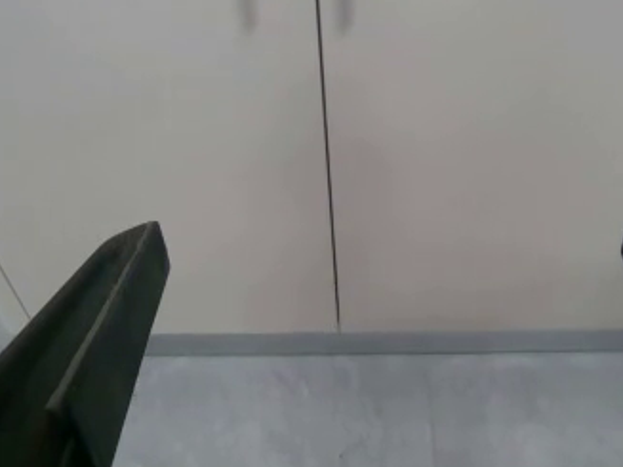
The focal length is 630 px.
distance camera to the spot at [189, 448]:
867 mm
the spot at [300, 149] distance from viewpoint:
646 mm
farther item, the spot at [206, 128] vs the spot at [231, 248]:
The spot at [231, 248]
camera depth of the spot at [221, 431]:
883 mm
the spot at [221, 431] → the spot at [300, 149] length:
454 mm
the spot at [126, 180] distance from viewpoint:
674 mm
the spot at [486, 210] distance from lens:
693 mm
